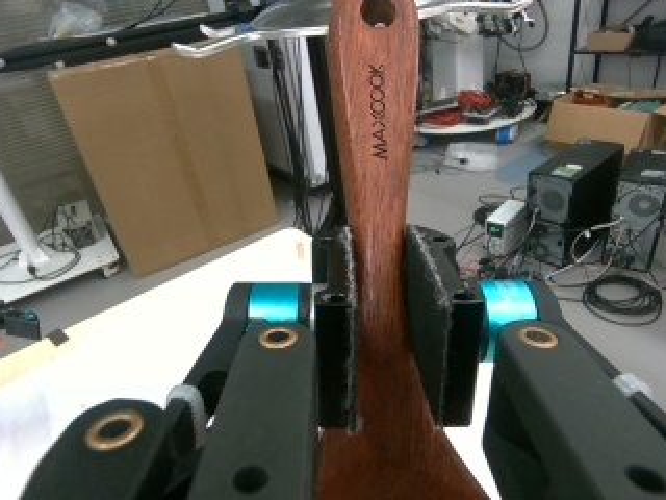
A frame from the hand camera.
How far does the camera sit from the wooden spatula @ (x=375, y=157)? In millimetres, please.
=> 98 millimetres from the camera.
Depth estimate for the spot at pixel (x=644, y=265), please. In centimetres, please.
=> Around 157.3 centimetres.
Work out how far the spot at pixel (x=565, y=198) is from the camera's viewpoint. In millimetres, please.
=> That's 1543 millimetres.
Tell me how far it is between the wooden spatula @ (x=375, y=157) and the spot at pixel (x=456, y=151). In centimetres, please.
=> The distance is about 286.1 centimetres.
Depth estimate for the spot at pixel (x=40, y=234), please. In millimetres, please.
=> Roughly 2433 millimetres.
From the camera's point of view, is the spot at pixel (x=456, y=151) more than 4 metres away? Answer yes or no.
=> No.
